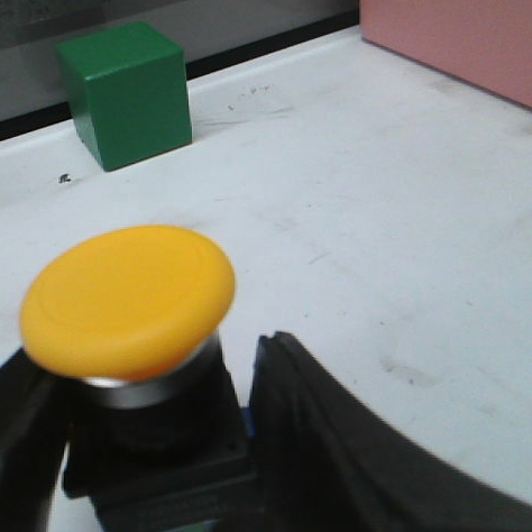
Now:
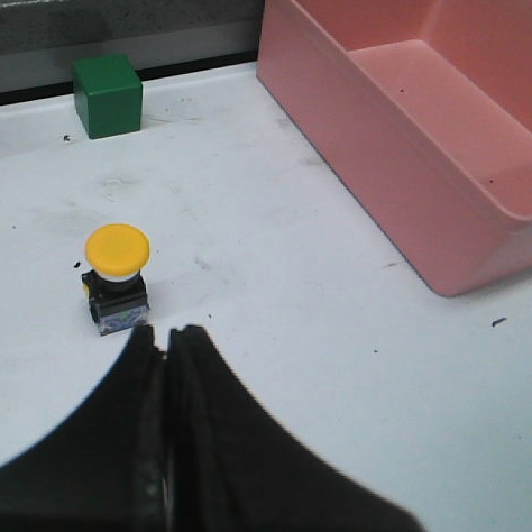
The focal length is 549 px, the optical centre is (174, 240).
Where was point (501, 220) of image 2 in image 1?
out of view
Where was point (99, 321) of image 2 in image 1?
out of view
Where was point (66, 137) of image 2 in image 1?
[65, 177]
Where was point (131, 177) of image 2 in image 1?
[192, 218]
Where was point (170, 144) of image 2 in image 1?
[250, 153]
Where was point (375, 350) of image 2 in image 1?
out of view
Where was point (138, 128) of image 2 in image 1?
[189, 140]
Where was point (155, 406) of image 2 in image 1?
on the gripper
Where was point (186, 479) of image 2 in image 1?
on the gripper
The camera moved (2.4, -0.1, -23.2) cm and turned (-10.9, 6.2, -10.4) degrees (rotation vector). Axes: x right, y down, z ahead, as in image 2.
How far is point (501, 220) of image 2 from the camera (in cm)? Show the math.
Match in image 1: out of view, so can't triangulate
Depth by eye ~ 33.3 cm
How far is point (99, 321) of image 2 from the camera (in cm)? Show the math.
Match in image 1: out of view, so can't triangulate
Depth by eye ~ 35.2 cm
